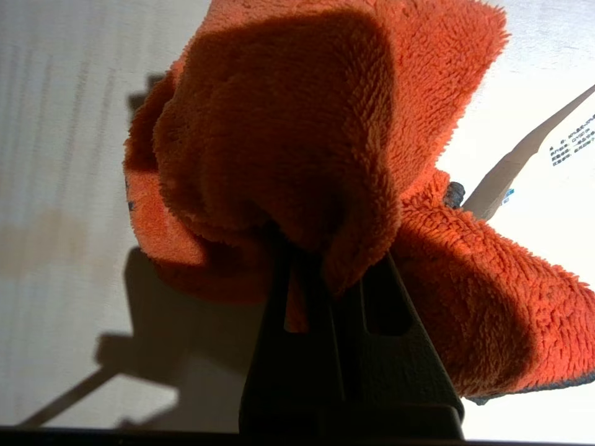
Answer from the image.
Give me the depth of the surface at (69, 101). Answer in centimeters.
16.9 cm.

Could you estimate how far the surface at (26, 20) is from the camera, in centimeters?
16.8 cm from the camera.

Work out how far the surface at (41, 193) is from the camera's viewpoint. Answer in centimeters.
17.4 cm.

